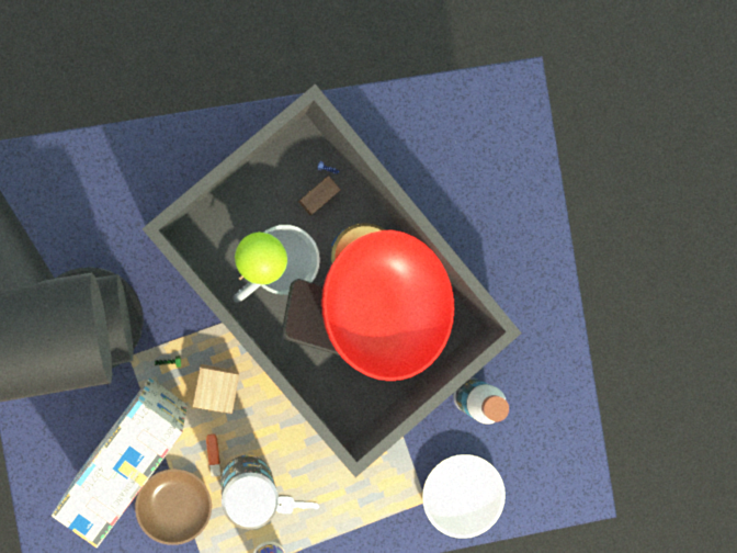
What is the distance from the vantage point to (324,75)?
6.758 ft

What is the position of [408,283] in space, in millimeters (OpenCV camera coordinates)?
(49, 9, 1316)

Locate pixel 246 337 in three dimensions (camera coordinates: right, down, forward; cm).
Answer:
(-14.1, 7.0, 123.1)

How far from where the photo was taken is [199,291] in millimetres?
1223

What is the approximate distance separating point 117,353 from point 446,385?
38.3cm

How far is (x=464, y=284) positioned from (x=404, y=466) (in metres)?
0.264

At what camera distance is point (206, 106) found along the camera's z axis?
79.85 inches

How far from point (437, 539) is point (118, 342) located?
50.5 centimetres

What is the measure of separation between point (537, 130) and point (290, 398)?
1.586 feet

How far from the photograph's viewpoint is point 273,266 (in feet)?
3.999

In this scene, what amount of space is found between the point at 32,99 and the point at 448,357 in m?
1.042

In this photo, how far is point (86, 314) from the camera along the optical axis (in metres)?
0.900

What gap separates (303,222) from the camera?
4.449 ft

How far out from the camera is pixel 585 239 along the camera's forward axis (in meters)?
2.140

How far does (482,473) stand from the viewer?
1387 mm

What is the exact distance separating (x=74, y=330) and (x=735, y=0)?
1.722 m

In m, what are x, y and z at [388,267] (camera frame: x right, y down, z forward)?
(0.025, -0.011, 1.306)

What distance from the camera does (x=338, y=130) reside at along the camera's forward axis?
1.247 metres
